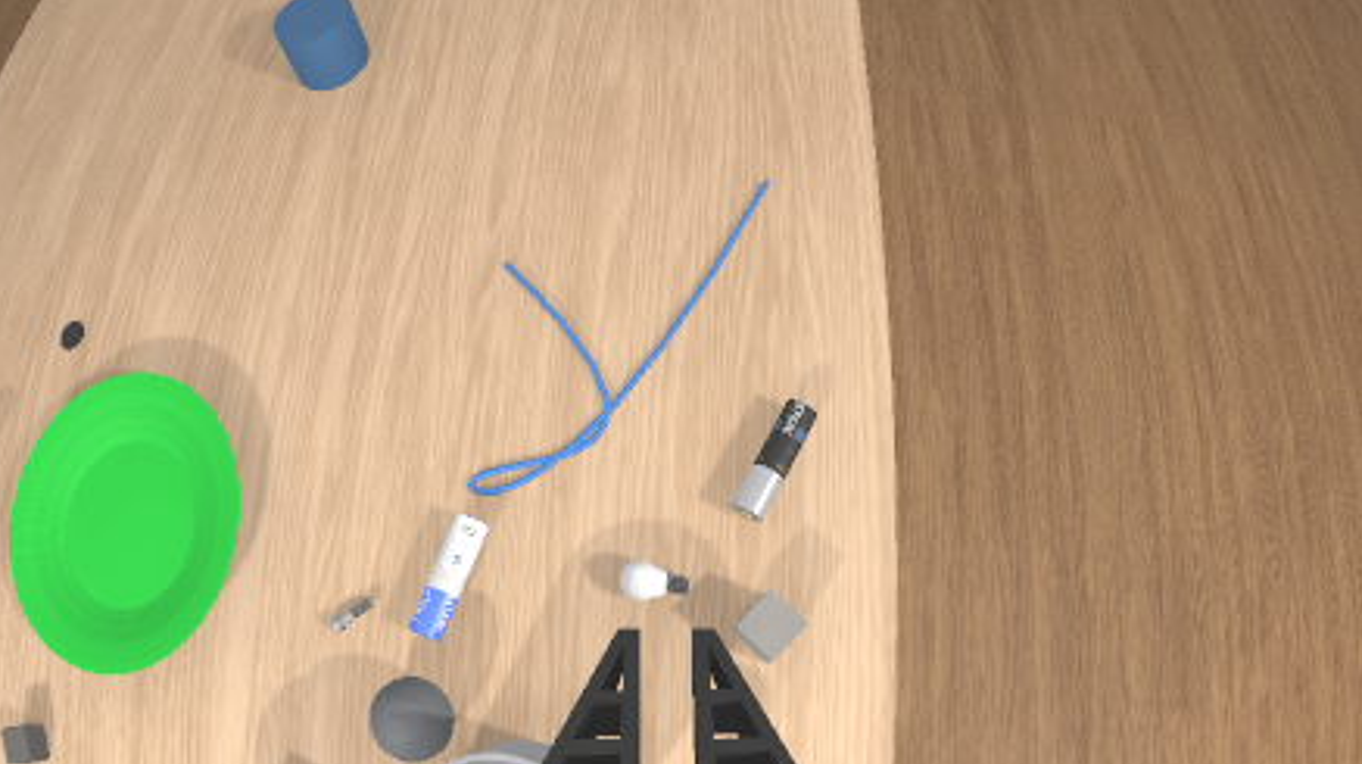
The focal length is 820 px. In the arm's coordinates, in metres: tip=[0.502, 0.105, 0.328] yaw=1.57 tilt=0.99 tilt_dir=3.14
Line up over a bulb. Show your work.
Bulb: at (649, 581)
Spot straight below the gripper: (661, 666)
Offset right in the image ~ -0.006 m
Offset up in the image ~ 0.041 m
Image right, in the arm's axes = (cos(yaw), sin(yaw)) = (cos(1.57), sin(1.57)) = (0.001, 1.000)
Image up, in the arm's axes = (-sin(yaw), cos(yaw)) = (-1.000, 0.001)
Move = offset right * image right + offset up * image up = -0.006 * (0.001, 1.000) + 0.041 * (-1.000, 0.001) = (-0.041, -0.006) m
New position = tip + move = (0.502, 0.105) + (-0.041, -0.006) = (0.461, 0.099) m
Distance to move = sqrt((-0.041)**2 + (-0.006)**2) = 0.041 m
Lined up before moving (within 0.02 m)? 0.041 >= 0.02, so no
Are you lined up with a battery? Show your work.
Battery: at (447, 578)
Spot straight below the gripper: (661, 666)
Offset right in the image ~ -0.108 m
Offset up in the image ~ 0.043 m
Image right, in the arm's axes = (cos(yaw), sin(yaw)) = (cos(1.57), sin(1.57)) = (0.001, 1.000)
Image up, in the arm's axes = (-sin(yaw), cos(yaw)) = (-1.000, 0.001)
Move = offset right * image right + offset up * image up = -0.108 * (0.001, 1.000) + 0.043 * (-1.000, 0.001) = (-0.043, -0.108) m
New position = tip + move = (0.502, 0.105) + (-0.043, -0.108) = (0.459, -0.003) m
Distance to move = sqrt((-0.043)**2 + (-0.108)**2) = 0.116 m
Lined up (within 0.02 m)? 0.116 >= 0.02, so no
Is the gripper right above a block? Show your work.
Block: at (771, 625)
Spot straight below the gripper: (661, 666)
Offset right in the image ~ 0.052 m
Offset up in the image ~ 0.018 m
Image right, in the arm's axes = (cos(yaw), sin(yaw)) = (cos(1.57), sin(1.57)) = (0.001, 1.000)
Image up, in the arm's axes = (-sin(yaw), cos(yaw)) = (-1.000, 0.001)
Move = offset right * image right + offset up * image up = 0.052 * (0.001, 1.000) + 0.018 * (-1.000, 0.001) = (-0.018, 0.052) m
New position = tip + move = (0.502, 0.105) + (-0.018, 0.052) = (0.484, 0.157) m
Distance to move = sqrt((-0.018)**2 + 0.052**2) = 0.055 m
Lined up (within 0.02 m)? 0.055 >= 0.02, so no
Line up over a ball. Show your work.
Ball: at (412, 718)
Spot straight below the gripper: (661, 666)
Offset right in the image ~ -0.117 m
Offset up in the image ~ -0.027 m
Image right, in the arm's axes = (cos(yaw), sin(yaw)) = (cos(1.57), sin(1.57)) = (0.001, 1.000)
Image up, in the arm's axes = (-sin(yaw), cos(yaw)) = (-1.000, 0.001)
Move = offset right * image right + offset up * image up = -0.117 * (0.001, 1.000) + (-0.027) * (-1.000, 0.001) = (0.027, -0.117) m
New position = tip + move = (0.502, 0.105) + (0.027, -0.117) = (0.529, -0.012) m
Distance to move = sqrt(0.027**2 + (-0.117)**2) = 0.120 m
Lined up before moving (within 0.02 m)? 0.120 >= 0.02, so no
